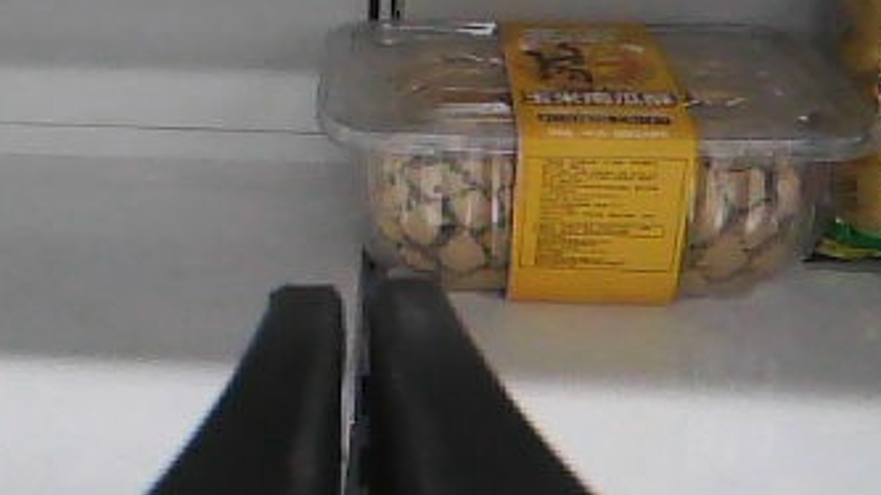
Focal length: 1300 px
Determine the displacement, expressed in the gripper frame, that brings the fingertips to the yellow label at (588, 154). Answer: right 9.9 centimeters, down 15.6 centimeters, forward 38.0 centimeters
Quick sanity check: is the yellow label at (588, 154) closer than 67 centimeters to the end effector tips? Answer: yes
